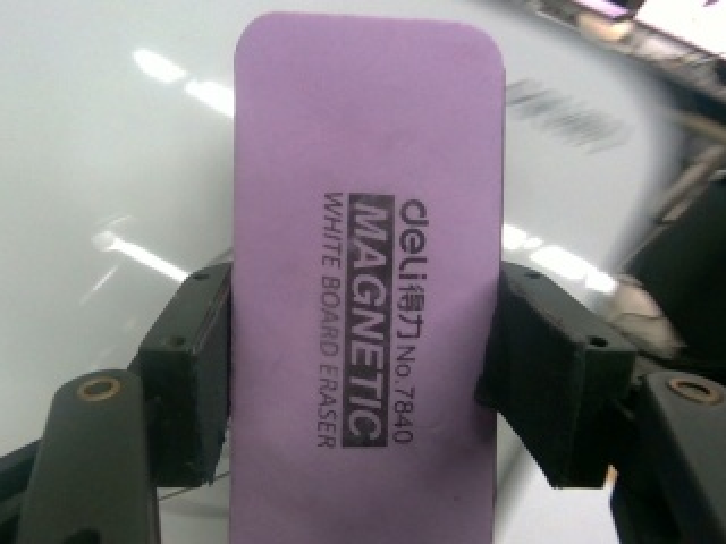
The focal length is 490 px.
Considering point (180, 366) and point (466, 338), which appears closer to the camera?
point (180, 366)

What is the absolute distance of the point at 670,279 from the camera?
200.2 centimetres

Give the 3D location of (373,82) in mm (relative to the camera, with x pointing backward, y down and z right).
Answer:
(-84, -32, 2)

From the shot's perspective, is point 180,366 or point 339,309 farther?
point 339,309

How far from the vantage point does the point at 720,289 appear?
1856 millimetres

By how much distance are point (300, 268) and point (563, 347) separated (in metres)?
0.042

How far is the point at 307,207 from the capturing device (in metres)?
0.083

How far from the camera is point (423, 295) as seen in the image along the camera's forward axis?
0.287 feet

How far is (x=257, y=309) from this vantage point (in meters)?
0.083

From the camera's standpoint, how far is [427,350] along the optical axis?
0.088m

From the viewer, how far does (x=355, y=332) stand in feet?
0.281

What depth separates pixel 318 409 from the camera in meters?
0.086

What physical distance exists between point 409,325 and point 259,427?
0.032 m

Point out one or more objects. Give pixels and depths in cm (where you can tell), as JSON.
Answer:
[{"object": "magnetic whiteboard eraser", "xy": [366, 261], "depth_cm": 8.5}, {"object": "dark scribble", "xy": [561, 112]}]

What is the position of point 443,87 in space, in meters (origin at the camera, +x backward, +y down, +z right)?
(-0.086, -0.032, 0.014)

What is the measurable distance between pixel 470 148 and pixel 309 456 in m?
0.061

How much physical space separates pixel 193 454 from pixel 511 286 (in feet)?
0.188
